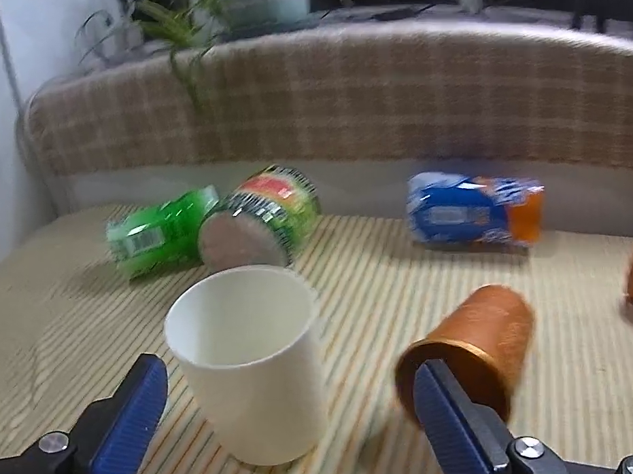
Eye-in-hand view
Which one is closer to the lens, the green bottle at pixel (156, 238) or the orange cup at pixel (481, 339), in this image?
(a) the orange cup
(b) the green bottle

(a) the orange cup

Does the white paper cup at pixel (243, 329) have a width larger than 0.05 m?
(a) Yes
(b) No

(a) Yes

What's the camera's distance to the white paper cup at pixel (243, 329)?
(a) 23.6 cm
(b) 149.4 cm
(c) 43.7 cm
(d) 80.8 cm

(a) 23.6 cm

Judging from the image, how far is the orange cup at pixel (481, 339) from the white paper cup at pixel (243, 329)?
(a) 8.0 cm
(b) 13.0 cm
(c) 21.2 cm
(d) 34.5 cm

(b) 13.0 cm

